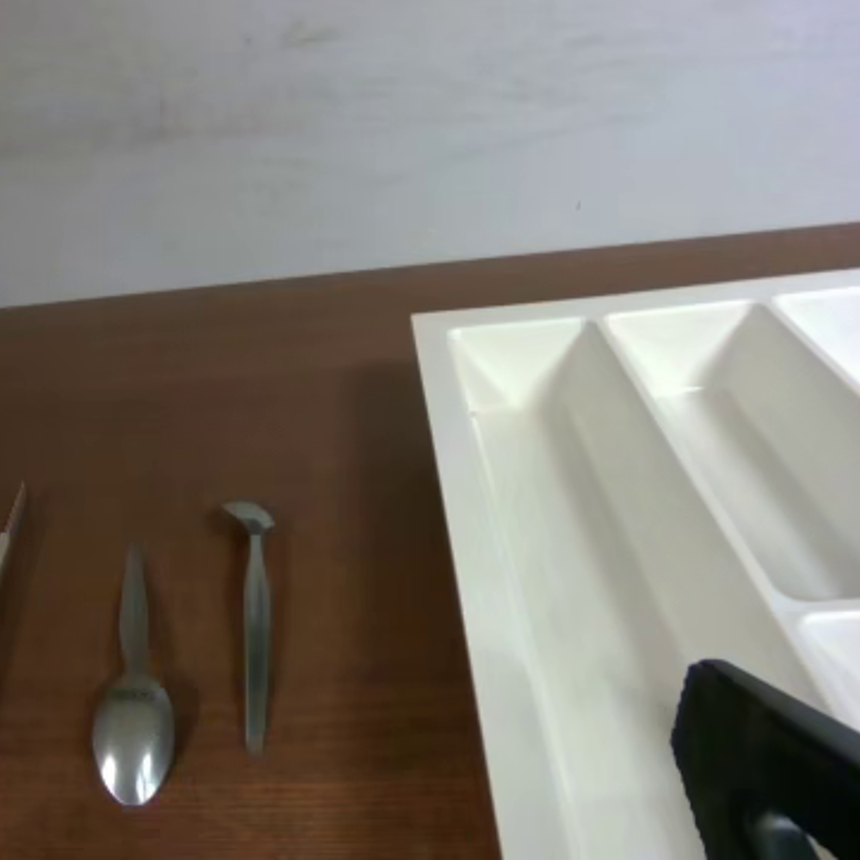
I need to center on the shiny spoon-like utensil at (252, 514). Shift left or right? Left
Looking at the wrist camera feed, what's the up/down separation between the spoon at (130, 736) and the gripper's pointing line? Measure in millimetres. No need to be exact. Down 134 millimeters
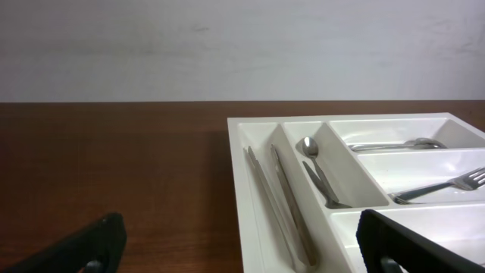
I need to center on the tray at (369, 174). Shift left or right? Right
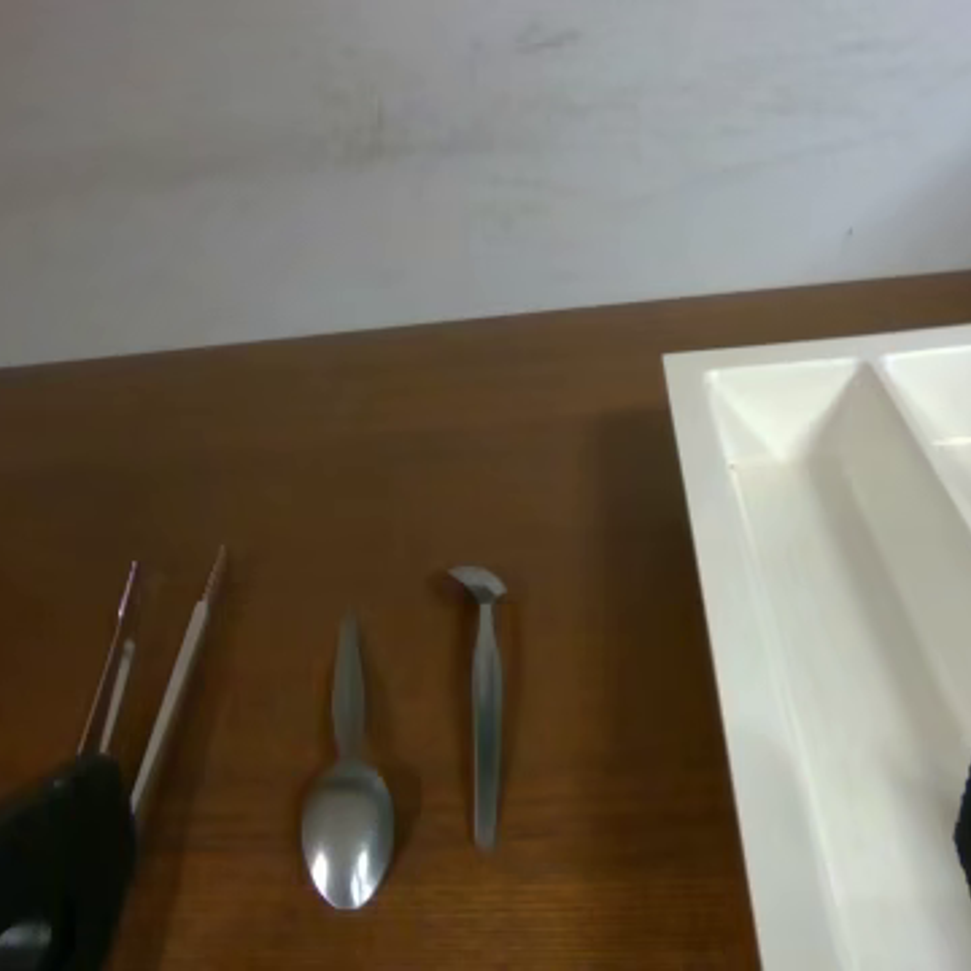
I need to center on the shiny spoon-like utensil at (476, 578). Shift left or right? Left
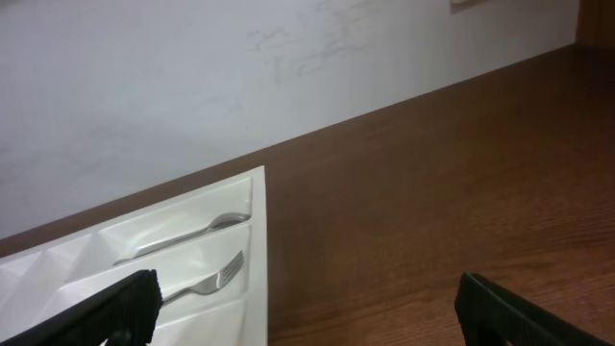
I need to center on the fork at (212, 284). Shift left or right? Left
